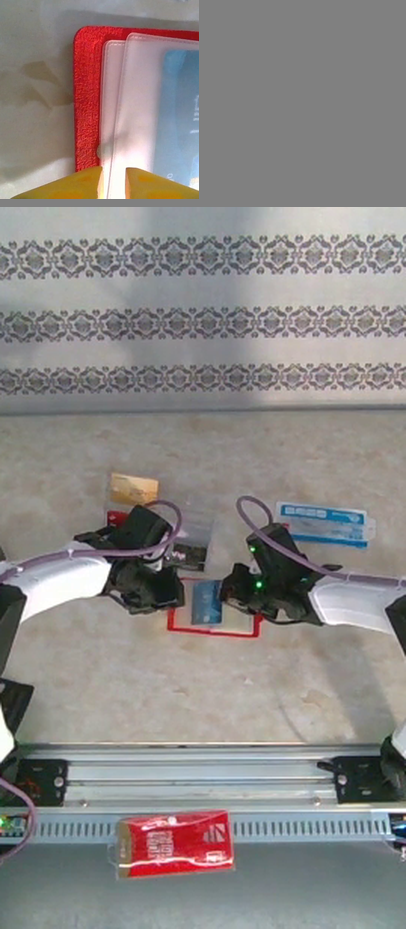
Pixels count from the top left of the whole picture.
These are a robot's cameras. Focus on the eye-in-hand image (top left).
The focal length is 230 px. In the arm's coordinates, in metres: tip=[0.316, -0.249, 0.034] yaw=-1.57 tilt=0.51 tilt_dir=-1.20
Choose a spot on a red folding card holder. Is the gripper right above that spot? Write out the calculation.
Red folding card holder: at (85, 100)
Spot straight below the gripper: (102, 164)
Gap right in the image: about -0.007 m
Gap up in the image: about 0.031 m
Image right, in the arm's axes = (cos(yaw), sin(yaw)) = (cos(-1.57), sin(-1.57)) = (0.001, -1.000)
Image up, in the arm's axes = (-sin(yaw), cos(yaw)) = (1.000, 0.001)
Move = gap right * image right + gap up * image up = -0.007 * (0.001, -1.000) + 0.031 * (1.000, 0.001) = (0.031, 0.007) m
Target = tip + move = (0.316, -0.249) + (0.031, 0.007) = (0.347, -0.242) m
Length of the move = sqrt(0.031^2 + 0.007^2) = 0.032 m
Lined up (within 0.02 m)? 0.032 >= 0.02, so no
